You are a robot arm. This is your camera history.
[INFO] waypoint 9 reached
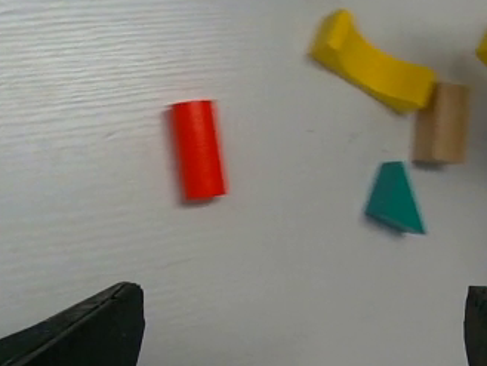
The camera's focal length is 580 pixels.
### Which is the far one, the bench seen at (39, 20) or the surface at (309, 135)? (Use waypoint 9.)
The surface at (309, 135) is further.

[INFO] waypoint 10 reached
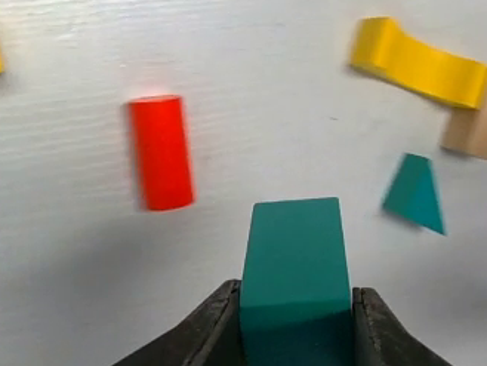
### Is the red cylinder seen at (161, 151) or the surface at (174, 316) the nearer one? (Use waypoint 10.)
The red cylinder seen at (161, 151), I think.

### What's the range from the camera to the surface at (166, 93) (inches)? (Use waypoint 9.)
12.7 in.

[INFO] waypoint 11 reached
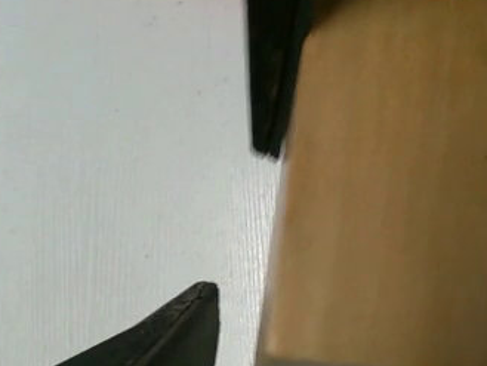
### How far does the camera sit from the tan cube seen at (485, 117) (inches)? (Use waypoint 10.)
Roughly 12.7 in.

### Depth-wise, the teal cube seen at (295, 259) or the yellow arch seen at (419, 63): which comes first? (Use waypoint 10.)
The teal cube is closest.

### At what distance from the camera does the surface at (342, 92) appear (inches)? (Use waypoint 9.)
Somewhere near 14.2 in.

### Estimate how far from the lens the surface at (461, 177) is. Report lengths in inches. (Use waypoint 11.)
Around 2.6 in.

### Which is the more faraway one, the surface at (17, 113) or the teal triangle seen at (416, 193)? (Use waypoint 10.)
The teal triangle seen at (416, 193) is the farther one.

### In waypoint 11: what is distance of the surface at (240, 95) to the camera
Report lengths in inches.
It's 17.6 in away.

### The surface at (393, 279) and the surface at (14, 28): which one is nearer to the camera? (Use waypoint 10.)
The surface at (14, 28) is nearer.

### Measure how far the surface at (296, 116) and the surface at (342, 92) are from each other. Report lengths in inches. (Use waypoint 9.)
Roughly 1.4 in in a straight line.

